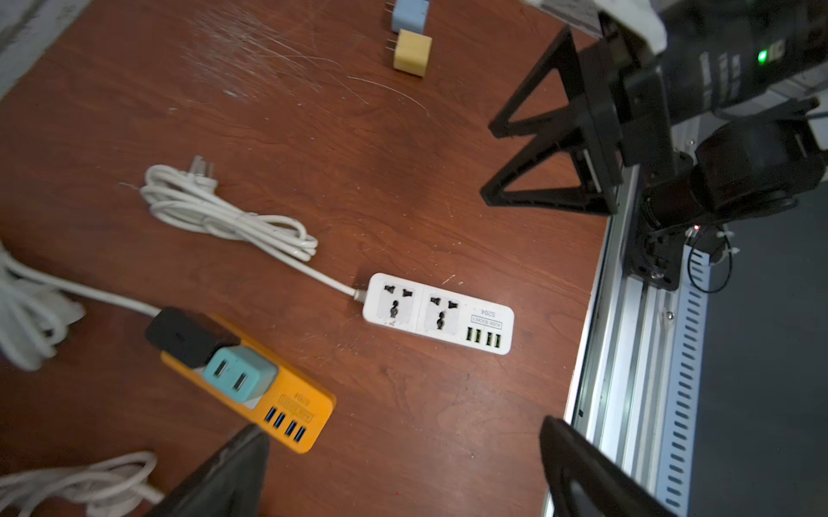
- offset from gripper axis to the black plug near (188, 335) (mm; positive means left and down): (173, 63)
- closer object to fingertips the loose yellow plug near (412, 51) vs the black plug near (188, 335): black plug
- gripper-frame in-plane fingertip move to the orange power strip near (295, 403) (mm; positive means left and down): (106, 145)
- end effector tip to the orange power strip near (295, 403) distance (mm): 219
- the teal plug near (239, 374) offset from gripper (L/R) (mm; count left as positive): 133
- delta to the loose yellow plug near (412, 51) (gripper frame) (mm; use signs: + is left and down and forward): (-4, -147, 385)
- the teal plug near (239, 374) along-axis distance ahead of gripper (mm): 104
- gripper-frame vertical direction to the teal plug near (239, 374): down
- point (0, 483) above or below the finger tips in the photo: below
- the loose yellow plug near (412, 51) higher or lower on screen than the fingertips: higher
